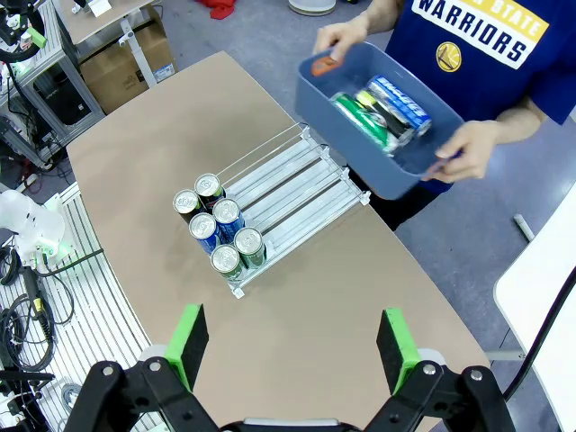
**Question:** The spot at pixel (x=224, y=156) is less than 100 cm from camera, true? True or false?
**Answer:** True

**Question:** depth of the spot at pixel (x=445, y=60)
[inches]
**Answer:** ~20.5 in

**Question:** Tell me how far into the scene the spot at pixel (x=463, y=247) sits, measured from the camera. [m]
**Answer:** ~1.653 m

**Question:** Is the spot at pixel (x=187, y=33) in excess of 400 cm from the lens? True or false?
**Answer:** False

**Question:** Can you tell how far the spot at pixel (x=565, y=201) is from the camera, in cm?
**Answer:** ~77.1 cm

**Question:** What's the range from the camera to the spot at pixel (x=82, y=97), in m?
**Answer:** ~1.710 m

